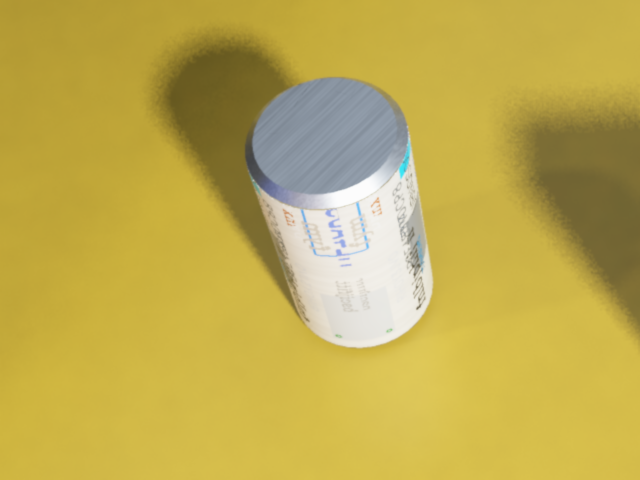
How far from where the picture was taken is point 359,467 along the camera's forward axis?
55.1cm

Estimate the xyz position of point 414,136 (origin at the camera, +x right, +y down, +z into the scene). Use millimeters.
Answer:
(48, -53, 645)

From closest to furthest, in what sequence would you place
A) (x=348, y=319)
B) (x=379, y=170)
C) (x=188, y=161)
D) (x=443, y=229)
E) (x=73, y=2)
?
1. (x=379, y=170)
2. (x=348, y=319)
3. (x=443, y=229)
4. (x=188, y=161)
5. (x=73, y=2)

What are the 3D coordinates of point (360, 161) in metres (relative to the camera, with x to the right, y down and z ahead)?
(0.016, -0.030, 0.489)

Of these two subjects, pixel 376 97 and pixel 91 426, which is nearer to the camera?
pixel 376 97

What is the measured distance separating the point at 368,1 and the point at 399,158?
0.234 metres

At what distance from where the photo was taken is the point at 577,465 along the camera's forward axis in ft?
1.757

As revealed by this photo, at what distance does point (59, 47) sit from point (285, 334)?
0.787ft

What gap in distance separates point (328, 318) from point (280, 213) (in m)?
0.079

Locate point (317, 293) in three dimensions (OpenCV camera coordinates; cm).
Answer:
(-0.1, 2.3, 54.3)

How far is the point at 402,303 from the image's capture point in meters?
0.558

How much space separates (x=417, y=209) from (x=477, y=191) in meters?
0.099

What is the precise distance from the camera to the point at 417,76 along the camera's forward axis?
666 millimetres

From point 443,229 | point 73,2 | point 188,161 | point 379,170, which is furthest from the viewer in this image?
point 73,2

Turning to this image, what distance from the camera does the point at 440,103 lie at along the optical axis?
654 mm

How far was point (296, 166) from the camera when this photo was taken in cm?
49.2

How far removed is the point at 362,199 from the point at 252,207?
0.160 m

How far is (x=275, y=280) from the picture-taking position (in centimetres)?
61.1

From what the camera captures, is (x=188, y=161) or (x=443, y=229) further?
(x=188, y=161)

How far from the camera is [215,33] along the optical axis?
27.81 inches

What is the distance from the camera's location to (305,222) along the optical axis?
0.494m

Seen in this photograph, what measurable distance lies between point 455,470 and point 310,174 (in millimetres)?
150
